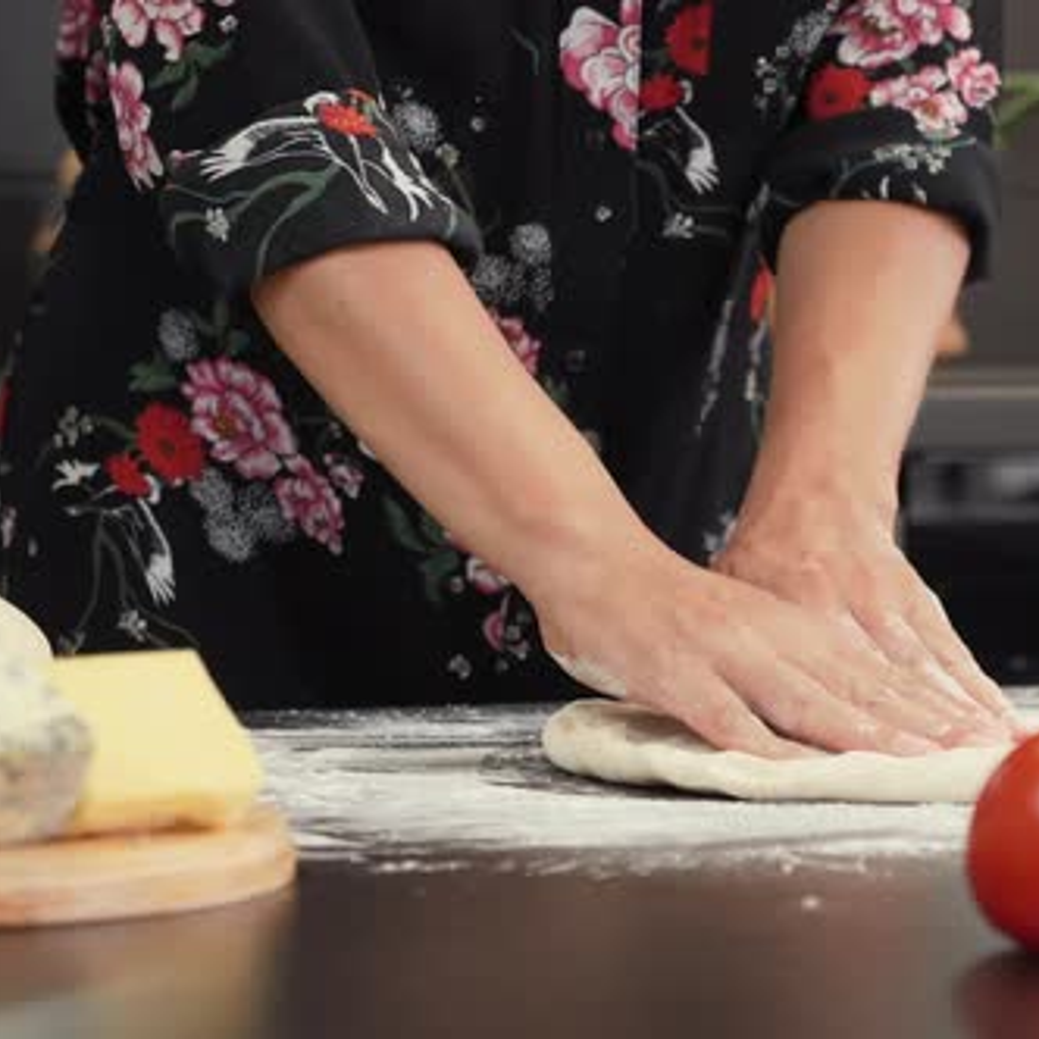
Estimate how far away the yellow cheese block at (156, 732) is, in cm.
111.7
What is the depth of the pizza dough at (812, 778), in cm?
133.5
